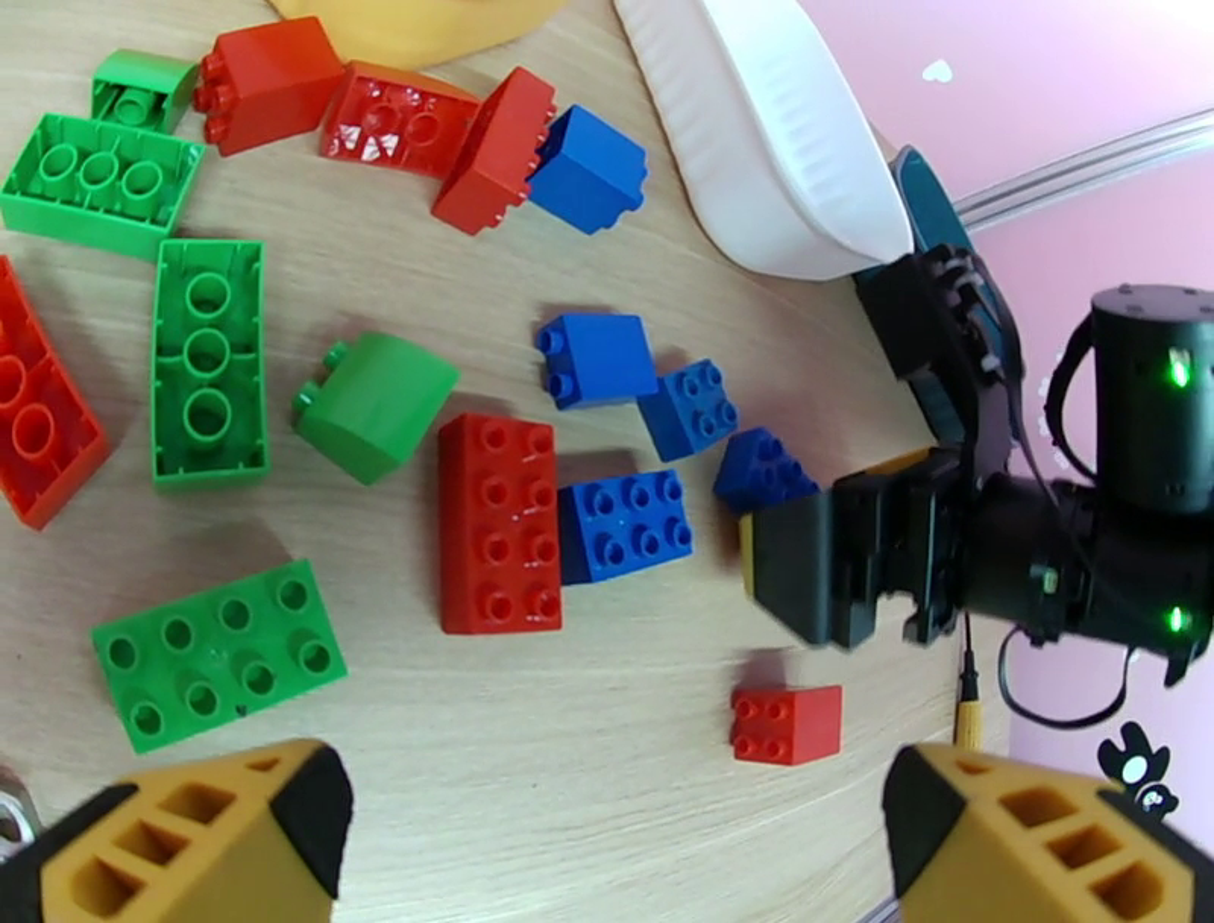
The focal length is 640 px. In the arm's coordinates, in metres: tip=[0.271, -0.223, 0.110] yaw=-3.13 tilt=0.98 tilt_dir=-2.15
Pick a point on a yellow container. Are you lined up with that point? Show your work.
Yellow container: pixel (393, 34)
Where the gripper would land if it went straight down: (390, 720)
Error right in the image ~ -0.048 m
Error up in the image ~ 0.215 m
Image right, in the arm's axes = (cos(yaw), sin(yaw)) = (cos(-3.13), sin(-3.13)) = (-1.000, -0.012)
Image up, in the arm's axes = (-sin(yaw), cos(yaw)) = (0.012, -1.000)
Move = error right * image right + error up * image up = -0.048 * (-1.000, -0.012) + 0.215 * (0.012, -1.000) = (0.051, -0.214) m
New position = tip + move = (0.271, -0.223) + (0.051, -0.214) = (0.322, -0.437) m
Distance to move = sqrt(0.051**2 + (-0.214)**2) = 0.220 m
Lined up (within 0.02 m)? 0.220 >= 0.02, so no
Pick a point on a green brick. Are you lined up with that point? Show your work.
Green brick: pixel (191, 665)
Where the gripper would land if it went straight down: (390, 720)
Error right in the image ~ -0.060 m
Error up in the image ~ 0.012 m
Image right, in the arm's axes = (cos(yaw), sin(yaw)) = (cos(-3.13), sin(-3.13)) = (-1.000, -0.012)
Image up, in the arm's axes = (-sin(yaw), cos(yaw)) = (0.012, -1.000)
Move = error right * image right + error up * image up = -0.060 * (-1.000, -0.012) + 0.012 * (0.012, -1.000) = (0.060, -0.011) m
New position = tip + move = (0.271, -0.223) + (0.060, -0.011) = (0.331, -0.234) m
Distance to move = sqrt(0.060**2 + (-0.011)**2) = 0.061 m
Lined up (within 0.02 m)? 0.061 >= 0.02, so no
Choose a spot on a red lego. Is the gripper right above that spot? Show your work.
Red lego: pixel (500, 536)
Where the gripper would land if it went straight down: (390, 720)
Error right in the image ~ 0.022 m
Error up in the image ~ 0.055 m
Image right, in the arm's axes = (cos(yaw), sin(yaw)) = (cos(-3.13), sin(-3.13)) = (-1.000, -0.012)
Image up, in the arm's axes = (-sin(yaw), cos(yaw)) = (0.012, -1.000)
Move = error right * image right + error up * image up = 0.022 * (-1.000, -0.012) + 0.055 * (0.012, -1.000) = (-0.021, -0.055) m
New position = tip + move = (0.271, -0.223) + (-0.021, -0.055) = (0.250, -0.278) m
Distance to move = sqrt((-0.021)**2 + (-0.055)**2) = 0.059 m
Lined up (within 0.02 m)? 0.059 >= 0.02, so no
